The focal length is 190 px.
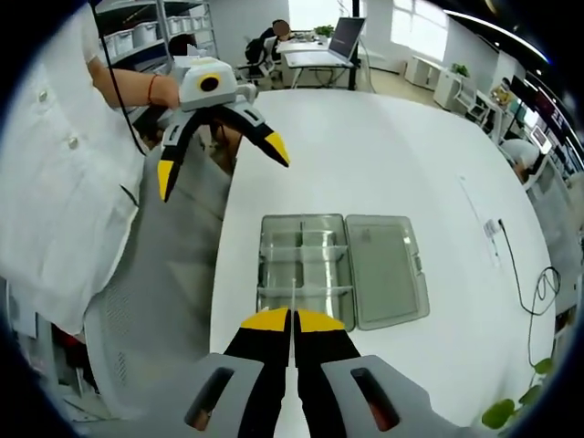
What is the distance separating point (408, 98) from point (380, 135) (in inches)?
127.76

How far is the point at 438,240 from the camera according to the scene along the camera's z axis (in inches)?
11.37

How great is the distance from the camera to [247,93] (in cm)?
113.5

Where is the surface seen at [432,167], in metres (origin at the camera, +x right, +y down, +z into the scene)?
(0.364, -0.144, 0.390)

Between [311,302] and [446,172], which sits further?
[446,172]

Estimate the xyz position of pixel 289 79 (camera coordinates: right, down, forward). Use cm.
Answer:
(-5.1, -235.2, 254.2)

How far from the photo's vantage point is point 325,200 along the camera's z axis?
1.128 ft

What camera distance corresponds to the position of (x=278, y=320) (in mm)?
88

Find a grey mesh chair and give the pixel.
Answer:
(156,302)

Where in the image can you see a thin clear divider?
(292, 296)

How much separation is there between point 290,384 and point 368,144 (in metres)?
0.515

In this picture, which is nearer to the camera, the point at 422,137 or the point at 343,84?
the point at 422,137

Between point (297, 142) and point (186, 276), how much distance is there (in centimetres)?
37.3

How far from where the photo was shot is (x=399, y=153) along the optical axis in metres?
0.413

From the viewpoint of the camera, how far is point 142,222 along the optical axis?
0.212 metres

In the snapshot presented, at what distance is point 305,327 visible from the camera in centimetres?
8.5

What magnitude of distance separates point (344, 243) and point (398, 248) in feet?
0.294

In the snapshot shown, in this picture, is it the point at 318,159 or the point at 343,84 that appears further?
the point at 343,84

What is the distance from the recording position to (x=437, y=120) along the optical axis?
54.0cm

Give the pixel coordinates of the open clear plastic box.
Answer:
(303, 270)
